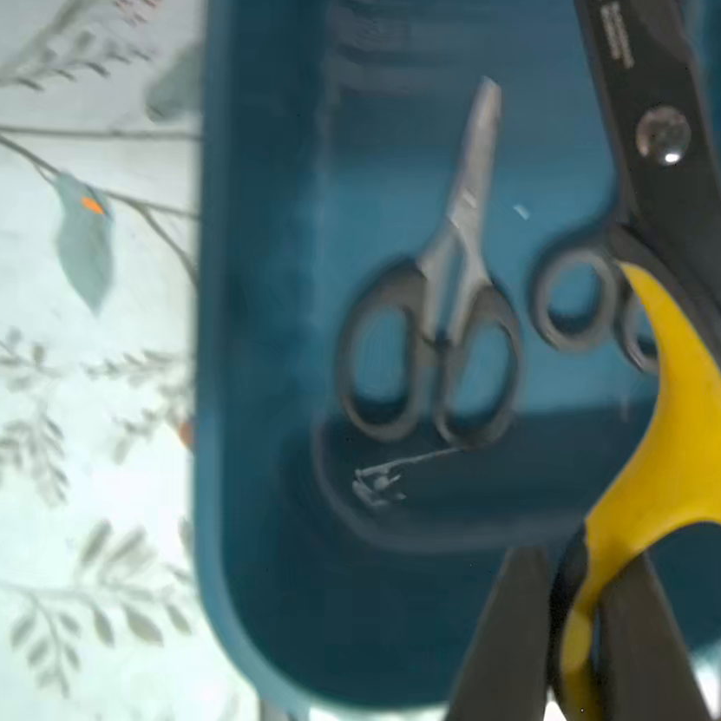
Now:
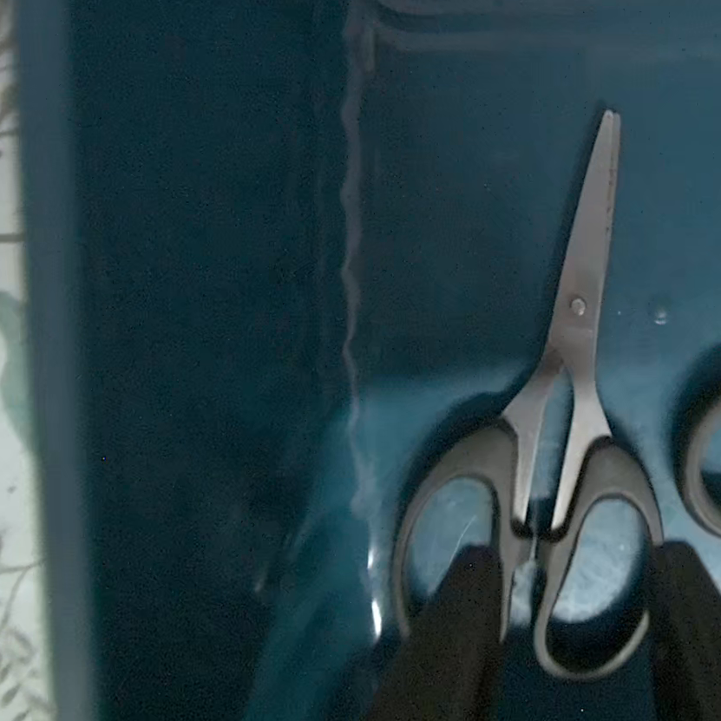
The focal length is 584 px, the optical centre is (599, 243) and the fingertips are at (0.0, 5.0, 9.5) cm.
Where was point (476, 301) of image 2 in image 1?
[396, 201]
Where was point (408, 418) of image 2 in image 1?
[350, 271]
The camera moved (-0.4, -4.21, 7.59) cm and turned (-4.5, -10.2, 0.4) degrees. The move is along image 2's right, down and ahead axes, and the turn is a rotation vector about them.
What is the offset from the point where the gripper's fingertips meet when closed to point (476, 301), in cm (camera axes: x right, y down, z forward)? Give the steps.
In image 1: (396, 201)
Lens distortion: small
Corrected for the turn = (396, 201) rotated by (4.5, 10.2, -0.4) degrees = (505, 158)
Shift in y = 158 - 301 = -143 px
Pixels from centre = 158 - 243 = -85 px
Depth = (focal length · move down - pixels from centre · move ahead) / shift = (584 · (-4.21) - (-85) · 7.59) / (-143) = (-2458.64 - (-645.15)) / (-143) = -1813.49 / (-143) = 12.7 cm
Right of the camera = (x - centre x) · depth / focal length = (476 - 599) · 12.7 / 584 = -2.7 cm
Down from the camera = (y - centre y) · depth / focal length = (301 - 243) · 12.7 / 584 = 1.3 cm
Offset = (right, down, depth) - fingertips = (-2.7, 1.3, 12.7) - (0.0, 5.0, 9.5) = (-2.7, -3.7, 3.2) cm
If I closed now, would that point be between the fingertips? no
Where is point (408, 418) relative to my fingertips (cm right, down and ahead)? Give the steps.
In image 1: (350, 271)
Lens distortion: small
Corrected for the turn = (350, 271) rotated by (4.5, 10.2, -0.4) degrees = (466, 226)
Shift in y = 226 - 418 = -192 px
Pixels from centre = 226 - 243 = -17 px
Depth = (focal length · move down - pixels from centre · move ahead) / shift = (584 · (-4.21) - (-17) · 7.59) / (-192) = (-2458.64 - (-129.03)) / (-192) = -2329.61 / (-192) = 12.1 cm
Right of the camera ≈ -3.9 cm
Down from the camera ≈ 3.4 cm
Offset = (right, down, depth) - fingertips = (-3.9, 3.4, 12.1) - (0.0, 5.0, 9.5) = (-3.9, -1.6, 2.6) cm
If I closed now, would that point be between the fingertips? no
